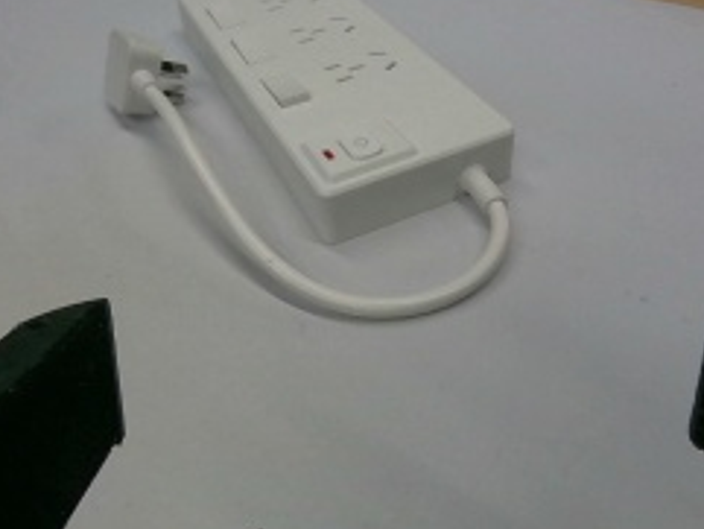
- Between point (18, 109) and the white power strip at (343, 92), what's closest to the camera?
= white power strip at (343, 92)
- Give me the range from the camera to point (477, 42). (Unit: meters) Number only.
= 0.356
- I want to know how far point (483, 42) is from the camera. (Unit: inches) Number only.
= 14.0
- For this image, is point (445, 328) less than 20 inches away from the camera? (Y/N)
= Y
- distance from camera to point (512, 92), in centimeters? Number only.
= 31.7
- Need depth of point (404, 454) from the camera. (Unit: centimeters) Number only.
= 18.3
